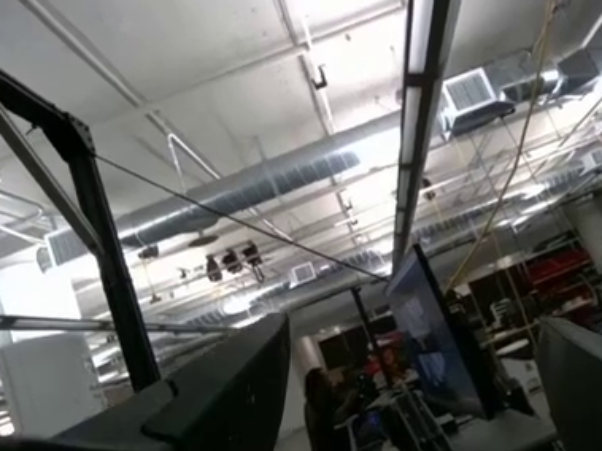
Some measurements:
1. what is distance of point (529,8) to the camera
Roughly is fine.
Approximately 332 centimetres
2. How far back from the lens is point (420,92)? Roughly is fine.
Approximately 234 centimetres
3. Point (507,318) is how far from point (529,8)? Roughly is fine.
Approximately 307 centimetres
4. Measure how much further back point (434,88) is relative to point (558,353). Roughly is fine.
Approximately 216 centimetres
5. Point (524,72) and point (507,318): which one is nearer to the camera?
Point (524,72)
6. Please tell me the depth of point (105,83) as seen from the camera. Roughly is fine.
Approximately 296 centimetres
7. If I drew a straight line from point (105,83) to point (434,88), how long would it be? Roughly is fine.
Approximately 178 centimetres
